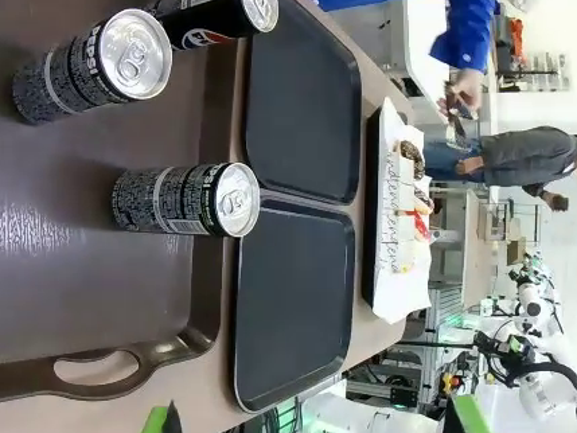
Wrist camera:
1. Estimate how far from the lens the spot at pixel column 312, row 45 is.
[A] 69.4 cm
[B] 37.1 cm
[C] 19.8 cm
A
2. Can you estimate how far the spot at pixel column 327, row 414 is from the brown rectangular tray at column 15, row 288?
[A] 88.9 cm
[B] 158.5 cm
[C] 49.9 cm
A
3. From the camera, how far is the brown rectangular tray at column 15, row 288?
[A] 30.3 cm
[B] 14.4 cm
A
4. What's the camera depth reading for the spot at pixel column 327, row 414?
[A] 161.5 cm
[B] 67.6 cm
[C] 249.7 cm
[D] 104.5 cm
D
